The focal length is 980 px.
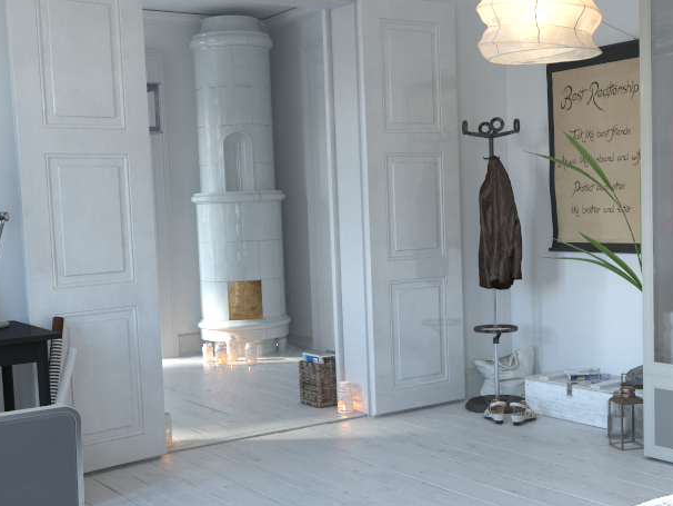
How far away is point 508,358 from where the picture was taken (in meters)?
6.01

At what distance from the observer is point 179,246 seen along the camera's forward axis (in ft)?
27.0

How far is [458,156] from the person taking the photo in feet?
19.1

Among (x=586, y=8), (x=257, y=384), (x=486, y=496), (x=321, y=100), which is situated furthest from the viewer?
(x=321, y=100)

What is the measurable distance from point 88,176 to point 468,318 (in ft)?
8.37

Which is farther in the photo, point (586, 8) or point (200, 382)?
point (200, 382)

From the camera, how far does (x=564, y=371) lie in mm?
5501

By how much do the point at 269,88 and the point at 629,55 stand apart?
3535 mm

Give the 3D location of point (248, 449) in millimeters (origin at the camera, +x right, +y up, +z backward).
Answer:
(-445, -992, -4933)

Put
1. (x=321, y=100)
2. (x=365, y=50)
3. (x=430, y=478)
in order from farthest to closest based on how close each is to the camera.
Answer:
(x=321, y=100), (x=365, y=50), (x=430, y=478)

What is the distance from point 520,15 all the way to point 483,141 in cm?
350

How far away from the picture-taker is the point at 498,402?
5267 mm

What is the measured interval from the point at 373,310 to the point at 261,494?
1.61 meters

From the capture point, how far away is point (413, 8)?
5.62 m

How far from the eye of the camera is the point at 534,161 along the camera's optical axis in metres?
5.97

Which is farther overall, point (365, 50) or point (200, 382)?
point (200, 382)

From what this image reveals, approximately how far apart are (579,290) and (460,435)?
1252 millimetres

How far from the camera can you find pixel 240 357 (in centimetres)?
799

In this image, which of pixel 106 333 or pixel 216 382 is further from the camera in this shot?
pixel 216 382

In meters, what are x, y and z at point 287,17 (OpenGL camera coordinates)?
(-0.41, 1.95, -8.24)

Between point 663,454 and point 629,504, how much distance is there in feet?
2.18

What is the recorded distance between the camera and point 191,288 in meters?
8.30

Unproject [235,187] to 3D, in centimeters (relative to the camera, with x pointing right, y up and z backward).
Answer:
(-82, 53, -803)
